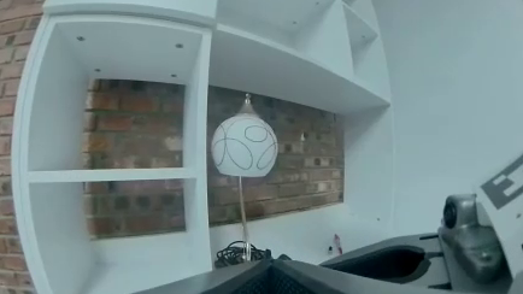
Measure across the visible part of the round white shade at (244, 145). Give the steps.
Real size ≈ 11.5 cm
Endpoints: (244, 113), (244, 176)
Size in the image = 176 - 113 = 63 px
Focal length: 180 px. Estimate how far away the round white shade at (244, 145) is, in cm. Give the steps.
Distance from the camera = focal length · real size / size in the image = 180 · 11.5 / 63 = 32.9 cm
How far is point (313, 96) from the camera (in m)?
0.61
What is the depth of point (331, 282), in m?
0.07
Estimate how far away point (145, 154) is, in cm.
47.4
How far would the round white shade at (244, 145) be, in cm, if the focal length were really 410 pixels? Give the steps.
Distance from the camera = focal length · real size / size in the image = 410 · 11.5 / 63 = 74.8 cm
